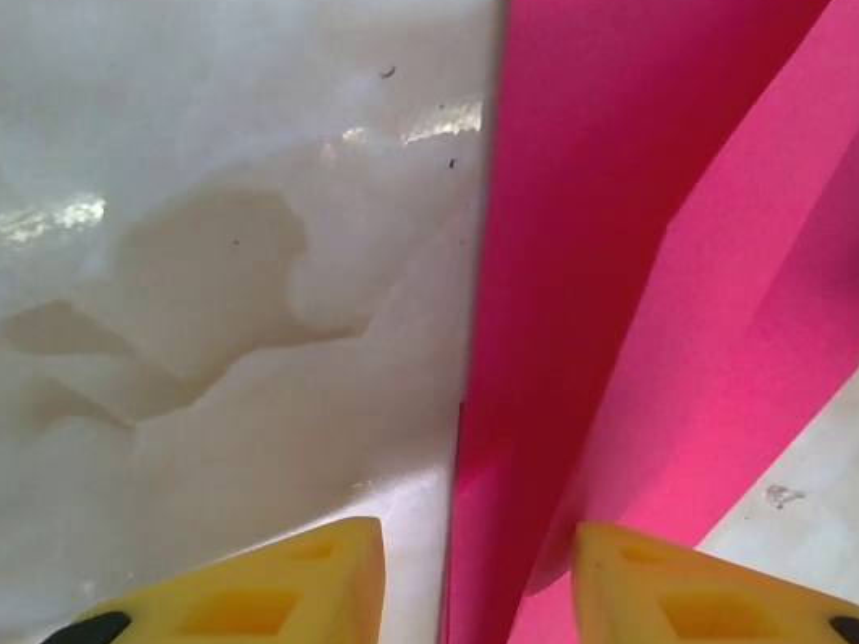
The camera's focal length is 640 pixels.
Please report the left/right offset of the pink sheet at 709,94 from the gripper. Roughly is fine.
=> Best guess: 4 cm right.
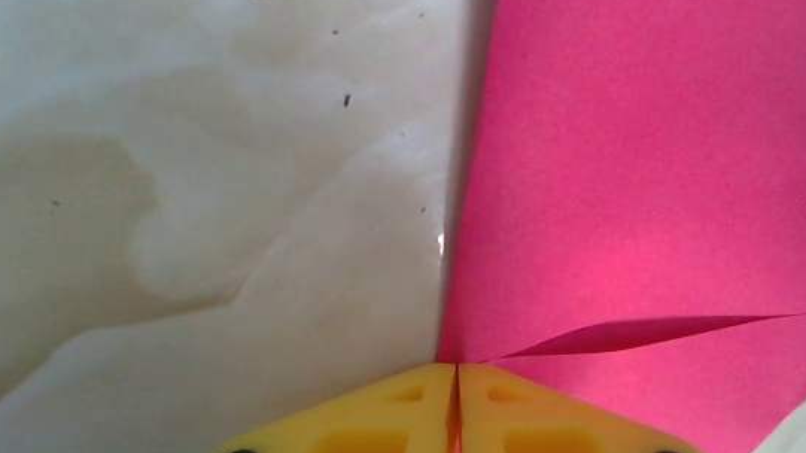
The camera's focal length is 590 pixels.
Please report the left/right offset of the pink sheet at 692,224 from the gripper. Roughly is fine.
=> Best guess: 4 cm right.
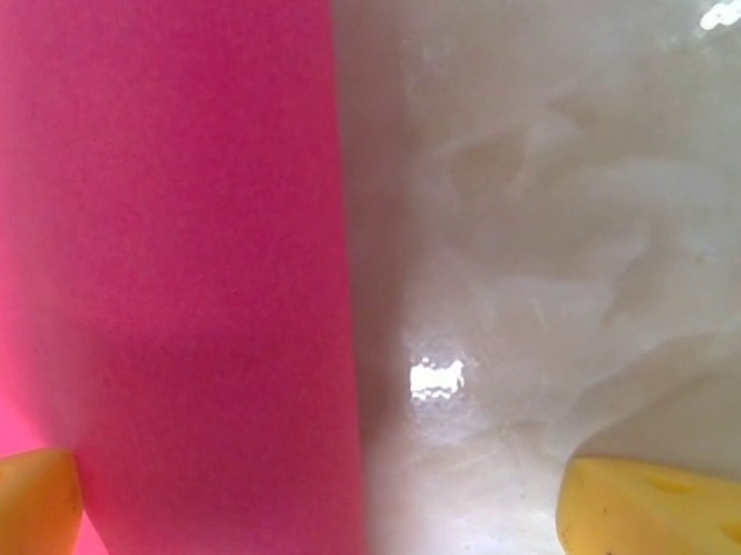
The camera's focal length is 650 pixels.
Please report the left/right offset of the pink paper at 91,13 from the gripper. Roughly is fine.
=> Best guess: 3 cm left.
